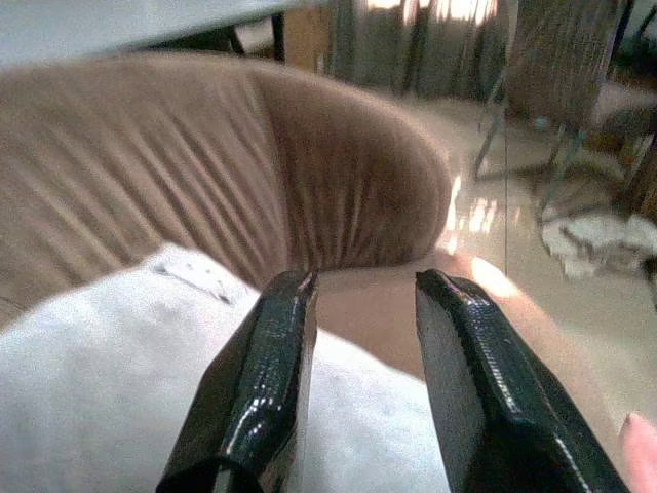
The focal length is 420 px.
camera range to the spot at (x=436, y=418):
0.088 meters
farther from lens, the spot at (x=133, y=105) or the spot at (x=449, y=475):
the spot at (x=133, y=105)
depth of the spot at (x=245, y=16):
0.899 meters
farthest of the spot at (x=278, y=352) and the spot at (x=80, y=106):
the spot at (x=80, y=106)
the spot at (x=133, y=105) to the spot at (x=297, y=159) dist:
0.232 meters
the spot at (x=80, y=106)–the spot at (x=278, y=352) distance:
0.475 meters
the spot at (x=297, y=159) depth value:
0.628 meters
